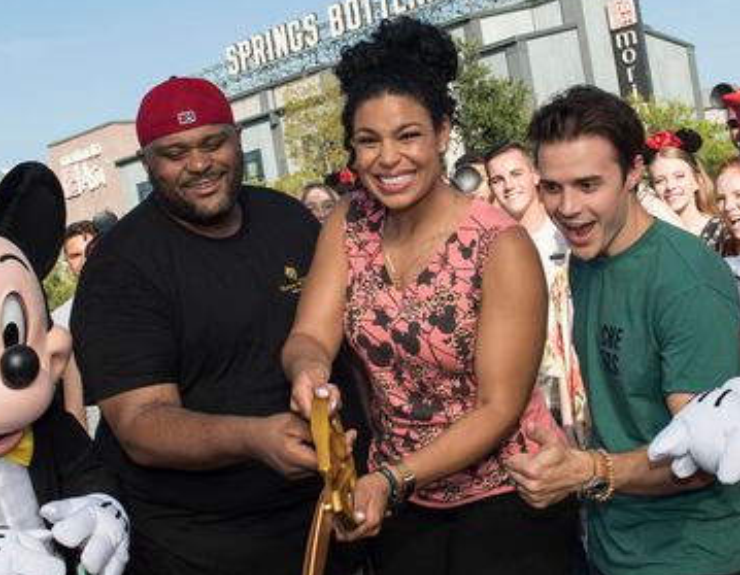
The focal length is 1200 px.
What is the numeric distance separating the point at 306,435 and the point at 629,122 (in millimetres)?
1068

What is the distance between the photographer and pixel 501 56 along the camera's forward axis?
147 ft

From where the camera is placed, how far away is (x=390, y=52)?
251 cm

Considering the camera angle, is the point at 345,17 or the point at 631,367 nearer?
the point at 631,367

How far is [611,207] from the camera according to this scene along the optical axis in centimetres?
262

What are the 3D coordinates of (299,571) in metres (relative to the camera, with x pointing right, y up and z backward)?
(-0.16, -0.64, -2.68)

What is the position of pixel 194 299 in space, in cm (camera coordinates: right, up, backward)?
(-38, -3, -261)

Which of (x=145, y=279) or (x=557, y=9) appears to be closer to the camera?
(x=145, y=279)

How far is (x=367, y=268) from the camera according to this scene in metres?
2.55

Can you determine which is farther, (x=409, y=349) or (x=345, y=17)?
(x=345, y=17)

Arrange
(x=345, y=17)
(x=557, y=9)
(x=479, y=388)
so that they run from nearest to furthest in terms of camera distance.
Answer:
(x=479, y=388) < (x=557, y=9) < (x=345, y=17)

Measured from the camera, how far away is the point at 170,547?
2.63 metres

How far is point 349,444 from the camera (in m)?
2.11

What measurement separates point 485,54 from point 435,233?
144 feet

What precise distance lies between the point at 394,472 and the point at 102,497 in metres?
0.76

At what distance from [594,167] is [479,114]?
3494 cm

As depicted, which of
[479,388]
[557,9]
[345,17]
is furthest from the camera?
[345,17]

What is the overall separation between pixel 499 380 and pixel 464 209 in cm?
39

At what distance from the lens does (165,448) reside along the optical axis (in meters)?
2.44

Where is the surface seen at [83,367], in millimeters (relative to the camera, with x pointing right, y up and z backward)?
(-626, -176, -2617)

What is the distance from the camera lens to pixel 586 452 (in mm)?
2345

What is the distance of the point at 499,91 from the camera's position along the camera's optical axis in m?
37.7

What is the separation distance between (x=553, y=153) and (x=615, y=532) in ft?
2.79
